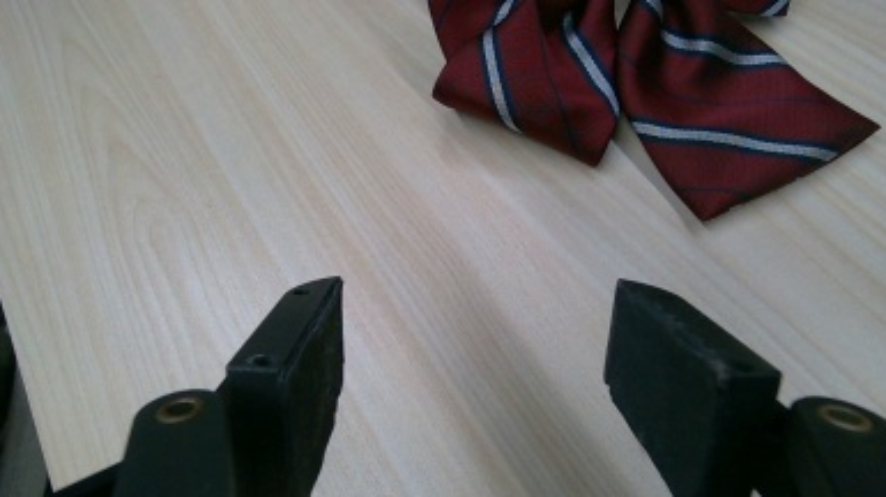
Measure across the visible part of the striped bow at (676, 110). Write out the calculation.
Physical span ≈ 12.5 cm
Edge pixels: (463, 110), (852, 110)
Span in the image = 852 - 463 = 389 px
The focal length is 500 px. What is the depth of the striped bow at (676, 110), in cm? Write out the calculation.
Distance = focal length × physical span / span in the image = 500 × 12.5 / 389 = 16.1 cm
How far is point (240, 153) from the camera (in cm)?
20.9
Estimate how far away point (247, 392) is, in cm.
6.8
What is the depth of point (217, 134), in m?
0.215
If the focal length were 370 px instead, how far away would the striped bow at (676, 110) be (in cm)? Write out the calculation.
Distance = focal length × physical span / span in the image = 370 × 12.5 / 389 = 11.9 cm
